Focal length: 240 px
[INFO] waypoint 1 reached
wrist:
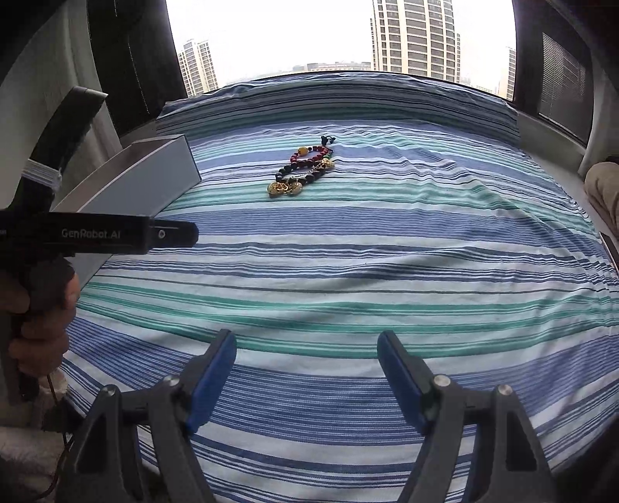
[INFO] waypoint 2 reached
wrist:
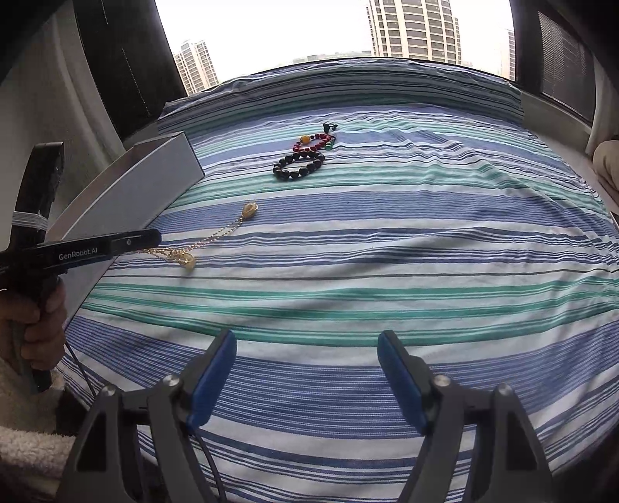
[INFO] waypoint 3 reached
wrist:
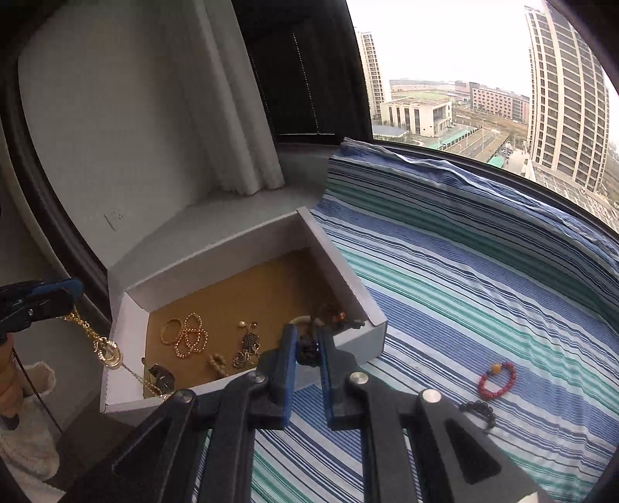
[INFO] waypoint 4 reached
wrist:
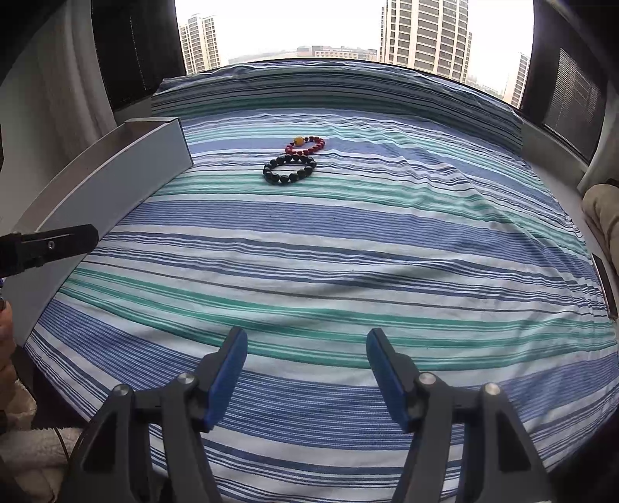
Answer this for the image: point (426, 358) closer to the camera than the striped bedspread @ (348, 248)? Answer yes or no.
yes
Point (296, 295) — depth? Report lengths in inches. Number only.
8.3
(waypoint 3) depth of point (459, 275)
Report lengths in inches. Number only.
15.5
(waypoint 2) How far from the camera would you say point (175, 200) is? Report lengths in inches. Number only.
14.2
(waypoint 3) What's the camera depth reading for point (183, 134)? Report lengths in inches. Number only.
31.0
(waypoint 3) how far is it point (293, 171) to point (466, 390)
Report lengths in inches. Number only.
30.7
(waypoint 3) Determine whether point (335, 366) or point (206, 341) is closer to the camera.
point (335, 366)
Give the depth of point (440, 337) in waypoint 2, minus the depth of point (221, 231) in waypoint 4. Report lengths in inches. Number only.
-4.5
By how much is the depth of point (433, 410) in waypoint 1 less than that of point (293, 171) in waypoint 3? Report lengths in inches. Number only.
28.2
